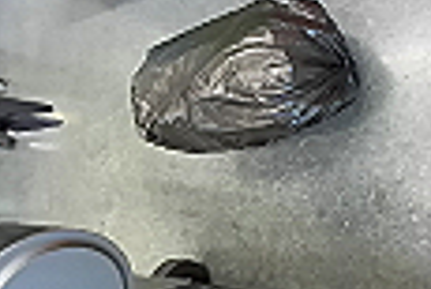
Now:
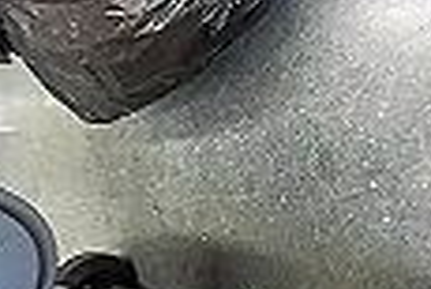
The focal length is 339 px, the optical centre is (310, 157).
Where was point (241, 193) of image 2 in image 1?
[312, 218]
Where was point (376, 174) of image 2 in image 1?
[418, 211]
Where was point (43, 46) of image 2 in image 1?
[209, 119]
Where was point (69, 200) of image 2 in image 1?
[144, 216]
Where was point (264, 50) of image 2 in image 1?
[339, 122]
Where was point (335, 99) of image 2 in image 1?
[390, 160]
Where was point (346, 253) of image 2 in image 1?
[394, 263]
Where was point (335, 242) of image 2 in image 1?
[386, 255]
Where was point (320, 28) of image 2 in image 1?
[381, 113]
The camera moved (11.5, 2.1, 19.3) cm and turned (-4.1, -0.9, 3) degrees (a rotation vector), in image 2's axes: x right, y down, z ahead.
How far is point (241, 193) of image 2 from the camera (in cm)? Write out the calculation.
Match in image 1: (312, 218)
Lens distortion: small
Corrected for the turn = (312, 218) rotated by (4.1, 0.9, -3) degrees = (320, 193)
Shift in x = 320 - 241 = 79 px
Pixels from centre = 320 - 310 = 10 px
Depth = (focal length * move right - pixels from centre * move ahead) / shift = (339 * 11.5 - 10 * 19.3) / 79 = (3898.5 - 193) / 79 = 3705.5 / 79 = 46.9 cm
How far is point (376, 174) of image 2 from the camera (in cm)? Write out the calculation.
Match in image 1: (418, 211)
Lens distortion: small
Corrected for the turn = (418, 211) rotated by (4.1, 0.9, -3) degrees = (425, 181)
Shift in x = 425 - 376 = 49 px
Pixels from centre = 425 - 310 = 115 px
Depth = (focal length * move right - pixels from centre * move ahead) / shift = (339 * 11.5 - 115 * 19.3) / 49 = (3898.5 - 2219.5) / 49 = 1679 / 49 = 34.3 cm
